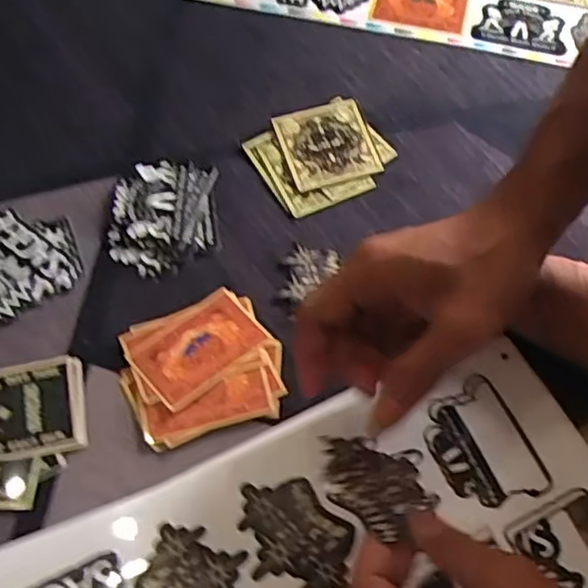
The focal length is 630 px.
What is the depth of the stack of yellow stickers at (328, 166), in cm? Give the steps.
Opposite edges: (268, 190), (366, 121)
Actual size ≈ 9.1 cm
Apparent size = √((366 − 268)² + (190 − 121)²) = 120 px
Depth = focal length × actual size ÷ apparent size = 630 × 9.1 ÷ 120 = 47.8 cm
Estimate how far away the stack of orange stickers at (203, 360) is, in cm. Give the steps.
Opposite edges: (129, 405), (280, 342)
Actual size ≈ 10.7 cm
Apparent size = √((280 − 129)² + (405 − 342)²) = 164 px
Depth = focal length × actual size ÷ apparent size = 630 × 10.7 ÷ 164 = 41.1 cm
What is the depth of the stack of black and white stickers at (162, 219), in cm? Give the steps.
Opposite edges: (160, 160), (160, 277)
Actual size ≈ 8.4 cm
Apparent size = 277 − 160 = 117 px
Depth = focal length × actual size ÷ apparent size = 630 × 8.4 ÷ 117 = 45.2 cm
